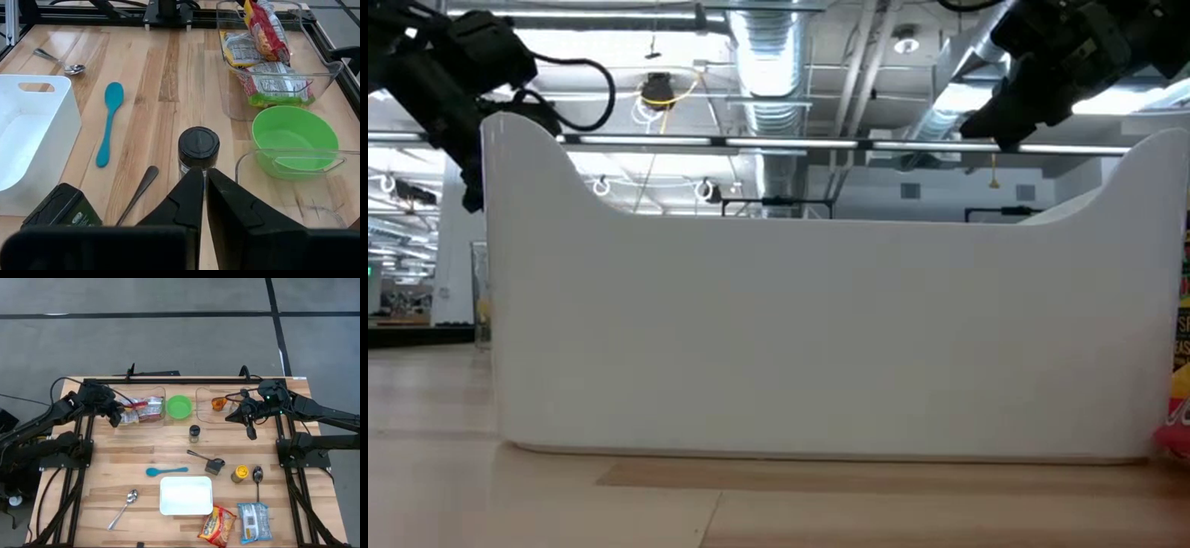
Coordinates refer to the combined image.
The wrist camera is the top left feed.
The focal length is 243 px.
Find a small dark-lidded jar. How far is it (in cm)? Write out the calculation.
Position in the image: (199, 146)
Edges: (177, 153), (218, 149)
Apparent span = √((218 - 177)² + (153 - 149)²) = 41 px
Real span ≈ 4.2 cm
Distance = focal length × real span / apparent span = 243 × 4.2 / 41 = 24.9 cm
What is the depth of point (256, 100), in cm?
40.5
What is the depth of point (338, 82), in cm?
49.6
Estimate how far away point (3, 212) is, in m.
0.296
